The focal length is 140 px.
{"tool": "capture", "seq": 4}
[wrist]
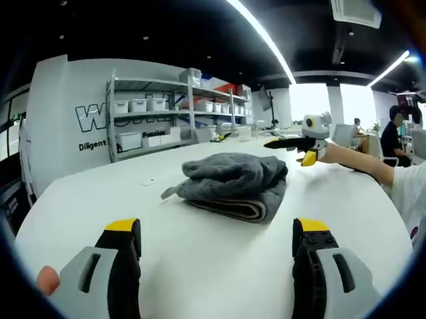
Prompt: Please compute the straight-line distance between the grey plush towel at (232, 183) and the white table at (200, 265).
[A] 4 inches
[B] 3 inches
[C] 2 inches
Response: [A]

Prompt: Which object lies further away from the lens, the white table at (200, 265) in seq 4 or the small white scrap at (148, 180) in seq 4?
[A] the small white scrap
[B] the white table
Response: [A]

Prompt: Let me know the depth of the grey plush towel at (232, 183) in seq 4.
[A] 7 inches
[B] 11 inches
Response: [A]

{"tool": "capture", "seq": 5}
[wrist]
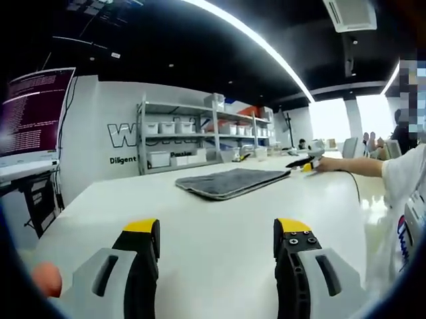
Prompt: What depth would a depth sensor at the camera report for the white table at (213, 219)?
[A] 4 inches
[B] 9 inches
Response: [B]

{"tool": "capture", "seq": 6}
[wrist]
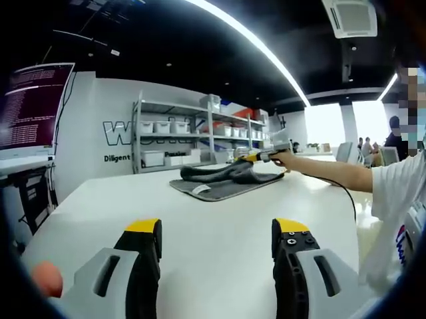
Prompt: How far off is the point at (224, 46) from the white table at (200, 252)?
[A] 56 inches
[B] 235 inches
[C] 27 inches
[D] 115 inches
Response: [D]

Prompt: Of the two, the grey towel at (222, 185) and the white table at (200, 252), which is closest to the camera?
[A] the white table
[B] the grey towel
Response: [A]

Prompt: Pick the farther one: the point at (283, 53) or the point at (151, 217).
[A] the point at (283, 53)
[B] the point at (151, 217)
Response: [A]

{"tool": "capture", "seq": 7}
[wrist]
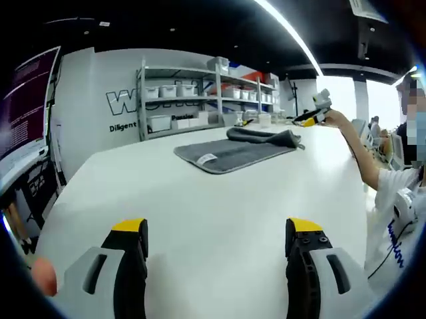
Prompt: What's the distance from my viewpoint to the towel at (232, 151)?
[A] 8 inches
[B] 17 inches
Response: [B]

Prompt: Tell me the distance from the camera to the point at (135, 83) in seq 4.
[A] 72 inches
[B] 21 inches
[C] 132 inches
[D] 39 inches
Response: [A]

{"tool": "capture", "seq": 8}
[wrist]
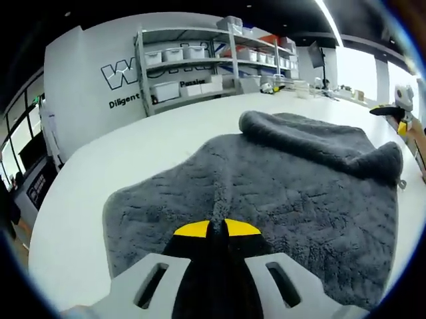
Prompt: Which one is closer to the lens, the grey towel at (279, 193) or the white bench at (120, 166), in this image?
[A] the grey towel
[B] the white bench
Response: [A]

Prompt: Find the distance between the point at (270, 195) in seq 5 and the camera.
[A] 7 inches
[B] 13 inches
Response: [B]

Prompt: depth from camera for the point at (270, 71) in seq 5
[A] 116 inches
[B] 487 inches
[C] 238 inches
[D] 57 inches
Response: [A]

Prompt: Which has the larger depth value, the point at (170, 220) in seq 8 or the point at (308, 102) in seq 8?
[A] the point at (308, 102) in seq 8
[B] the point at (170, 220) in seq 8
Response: [A]

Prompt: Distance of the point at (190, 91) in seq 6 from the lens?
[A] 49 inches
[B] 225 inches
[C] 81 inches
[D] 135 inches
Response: [D]

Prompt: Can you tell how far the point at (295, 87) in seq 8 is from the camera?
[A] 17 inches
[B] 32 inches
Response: [B]

